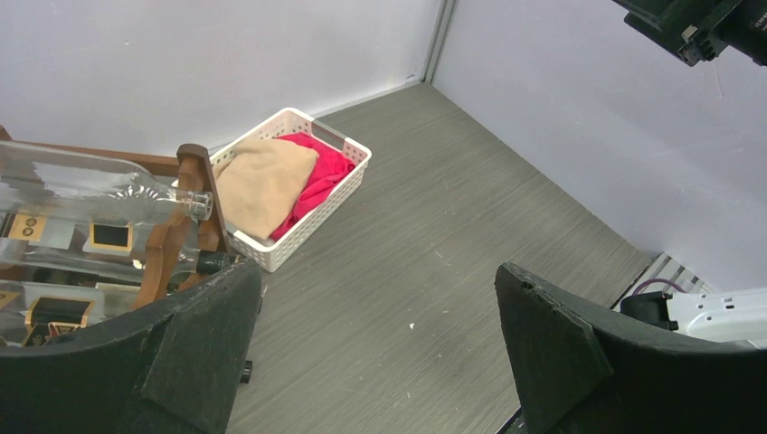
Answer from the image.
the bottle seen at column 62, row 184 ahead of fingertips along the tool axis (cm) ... 18.1
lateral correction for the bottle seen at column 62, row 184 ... left
